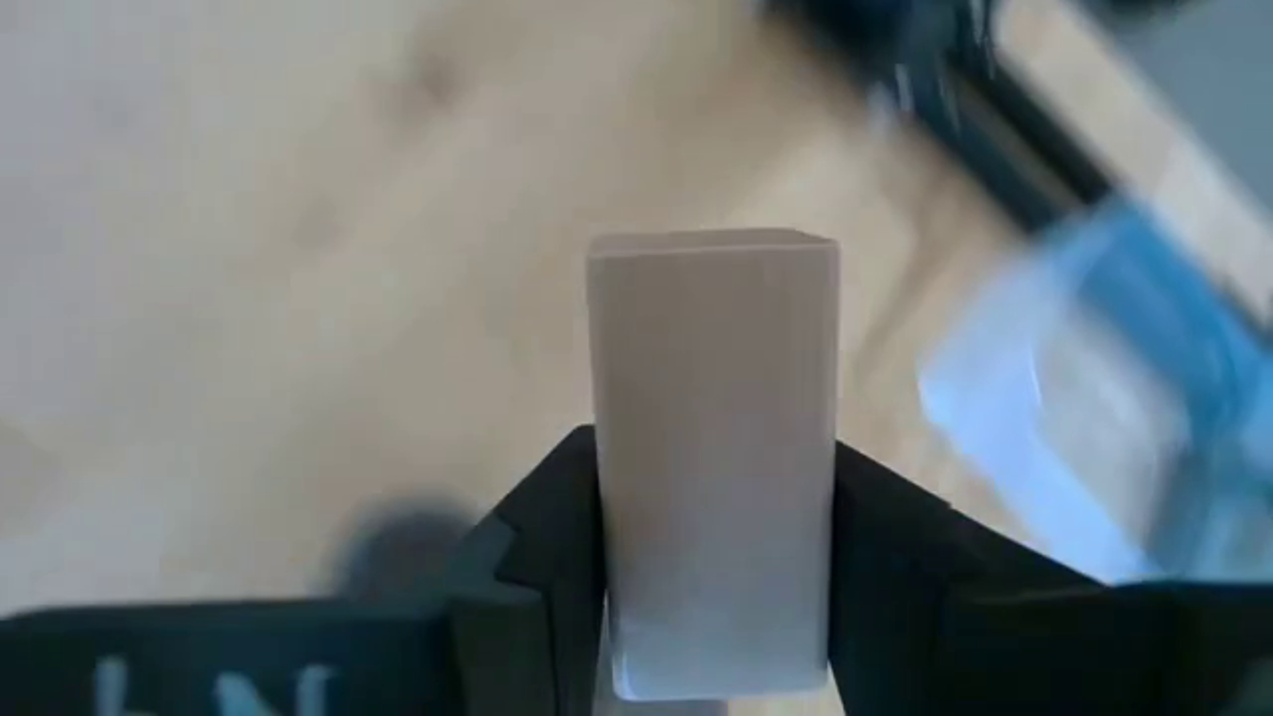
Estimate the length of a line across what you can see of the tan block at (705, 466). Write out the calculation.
Physical span: about 3.0 cm
Opposite edges: (597, 466), (832, 466)
Span in pixels = 832 - 597 = 235 px
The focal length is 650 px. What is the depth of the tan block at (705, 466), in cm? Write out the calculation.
Depth = focal length * physical span / span in pixels = 650 * 3.0 / 235 = 8.3 cm
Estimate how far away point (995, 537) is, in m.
0.069
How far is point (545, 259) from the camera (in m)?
0.309
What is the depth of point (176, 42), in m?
0.272
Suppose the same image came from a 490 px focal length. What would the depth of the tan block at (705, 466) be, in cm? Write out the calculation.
Depth = focal length * physical span / span in pixels = 490 * 3.0 / 235 = 6.3 cm
